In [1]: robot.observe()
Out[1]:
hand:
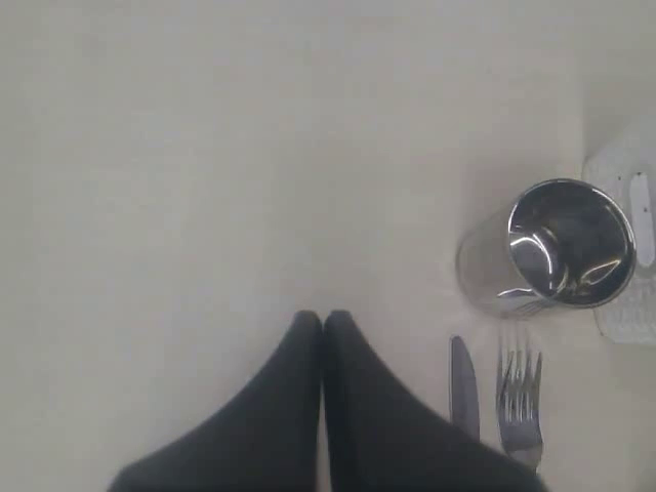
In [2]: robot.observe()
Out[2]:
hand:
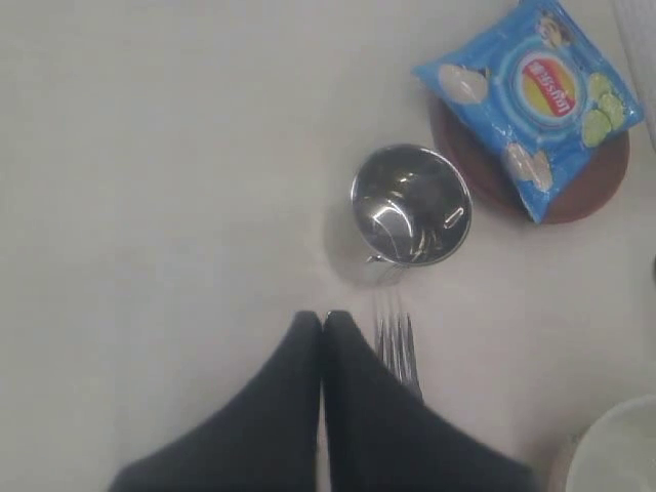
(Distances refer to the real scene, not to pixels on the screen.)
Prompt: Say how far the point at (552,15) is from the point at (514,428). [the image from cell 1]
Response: around 30.8 centimeters

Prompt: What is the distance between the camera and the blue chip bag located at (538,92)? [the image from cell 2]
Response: around 35.2 centimeters

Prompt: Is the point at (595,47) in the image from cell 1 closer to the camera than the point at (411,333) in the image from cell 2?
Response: no

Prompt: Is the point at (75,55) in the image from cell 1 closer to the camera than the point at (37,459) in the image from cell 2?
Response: no

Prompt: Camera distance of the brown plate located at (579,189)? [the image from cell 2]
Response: around 37.2 centimeters

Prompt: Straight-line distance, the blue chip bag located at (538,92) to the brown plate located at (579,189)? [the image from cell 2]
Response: around 7.8 centimeters

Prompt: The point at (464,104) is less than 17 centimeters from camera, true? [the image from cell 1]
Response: no

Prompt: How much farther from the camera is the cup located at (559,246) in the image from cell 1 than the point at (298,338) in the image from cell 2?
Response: 21.4 centimeters

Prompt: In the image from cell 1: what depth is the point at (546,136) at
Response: around 36.8 centimeters

